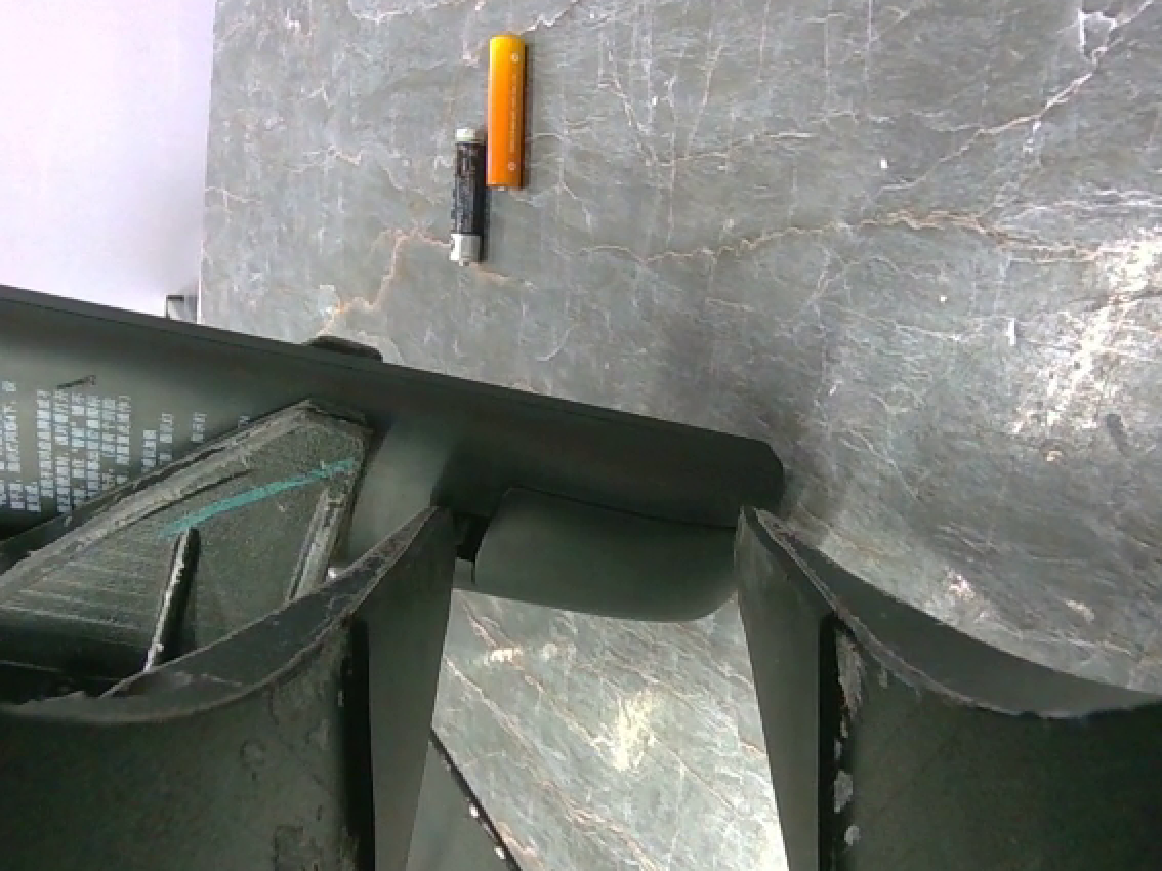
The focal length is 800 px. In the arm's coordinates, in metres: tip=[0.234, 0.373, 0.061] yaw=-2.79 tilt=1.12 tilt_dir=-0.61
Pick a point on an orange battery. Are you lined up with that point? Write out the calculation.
Orange battery: at (509, 48)
Going straight down, the gripper lands at: (602, 525)
Offset right in the picture ≈ -0.084 m
Offset up in the picture ≈ 0.126 m
Picture right, in the arm's axes = (cos(yaw), sin(yaw)) = (cos(-2.79), sin(-2.79)) = (-0.939, -0.344)
Picture up, in the arm's axes = (-sin(yaw), cos(yaw)) = (0.344, -0.939)
Move = offset right × picture right + offset up × picture up = -0.084 × (-0.939, -0.344) + 0.126 × (0.344, -0.939) = (0.122, -0.089) m
Target = tip + move = (0.234, 0.373) + (0.122, -0.089) = (0.356, 0.284) m
Length of the move = √(0.122² + (-0.089)²) = 0.151 m
Lined up (within 0.02 m)? 0.151 ≥ 0.02, so no
